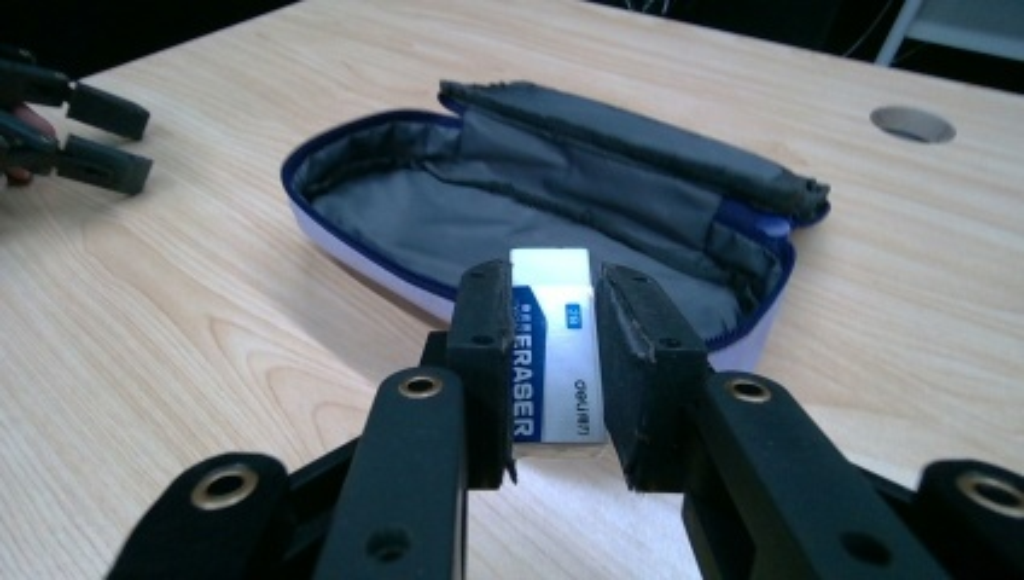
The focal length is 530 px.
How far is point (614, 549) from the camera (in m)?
0.168
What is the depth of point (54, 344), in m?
0.231
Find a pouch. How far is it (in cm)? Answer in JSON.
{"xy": [423, 189], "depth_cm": 29.1}
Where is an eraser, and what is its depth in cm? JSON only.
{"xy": [556, 366], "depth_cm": 9.8}
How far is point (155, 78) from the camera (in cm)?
42.0
